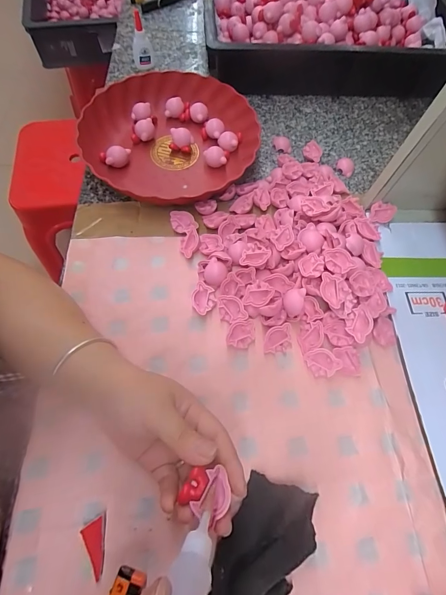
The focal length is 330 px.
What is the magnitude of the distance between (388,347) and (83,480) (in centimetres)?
32.7

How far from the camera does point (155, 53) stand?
1.717ft

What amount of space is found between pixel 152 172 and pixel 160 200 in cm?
9.3

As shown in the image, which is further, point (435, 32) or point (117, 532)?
point (435, 32)

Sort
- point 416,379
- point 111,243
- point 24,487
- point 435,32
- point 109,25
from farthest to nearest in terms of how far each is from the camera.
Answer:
point 109,25 > point 435,32 > point 111,243 > point 416,379 > point 24,487

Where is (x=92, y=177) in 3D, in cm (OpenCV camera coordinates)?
(-17.6, -16.6, 43.3)

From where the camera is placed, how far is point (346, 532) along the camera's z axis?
32.2 centimetres

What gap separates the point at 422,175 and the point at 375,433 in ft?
0.945

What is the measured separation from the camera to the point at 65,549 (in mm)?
311

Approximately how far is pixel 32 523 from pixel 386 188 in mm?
484

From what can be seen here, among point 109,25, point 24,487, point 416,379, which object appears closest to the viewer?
point 24,487

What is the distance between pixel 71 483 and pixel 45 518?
0.095 feet

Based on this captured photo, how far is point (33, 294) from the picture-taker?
12.80 inches

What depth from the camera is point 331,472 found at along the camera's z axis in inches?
13.15

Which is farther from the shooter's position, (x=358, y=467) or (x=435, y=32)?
(x=435, y=32)

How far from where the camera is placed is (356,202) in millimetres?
422

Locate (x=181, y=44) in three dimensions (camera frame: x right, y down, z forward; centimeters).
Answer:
(-7.7, -46.8, 54.0)

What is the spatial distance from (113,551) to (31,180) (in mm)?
684

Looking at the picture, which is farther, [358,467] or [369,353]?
[369,353]

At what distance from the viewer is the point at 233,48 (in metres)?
0.421

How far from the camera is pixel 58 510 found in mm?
318

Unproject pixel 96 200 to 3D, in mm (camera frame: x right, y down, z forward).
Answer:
(-167, -133, 426)

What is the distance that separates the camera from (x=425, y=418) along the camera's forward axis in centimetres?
34.0
